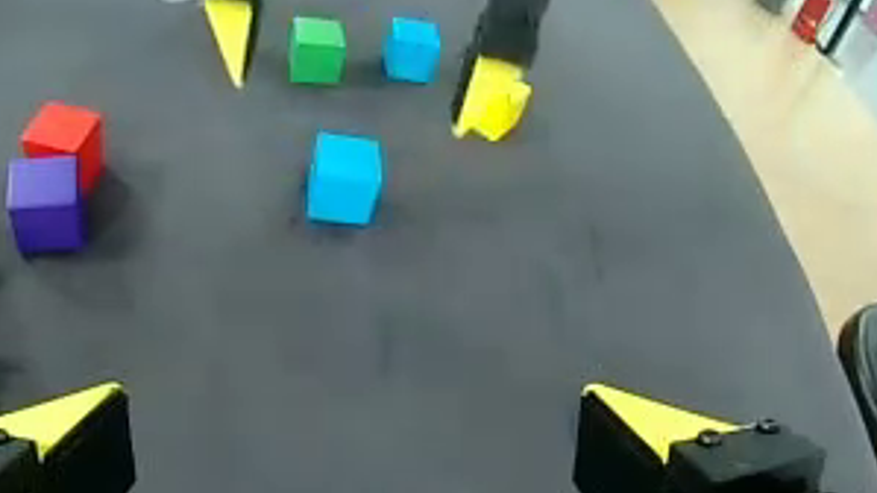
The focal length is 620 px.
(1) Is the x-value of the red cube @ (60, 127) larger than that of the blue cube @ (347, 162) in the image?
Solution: no
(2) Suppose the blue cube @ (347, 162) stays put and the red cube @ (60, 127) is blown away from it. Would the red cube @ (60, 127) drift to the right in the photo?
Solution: no
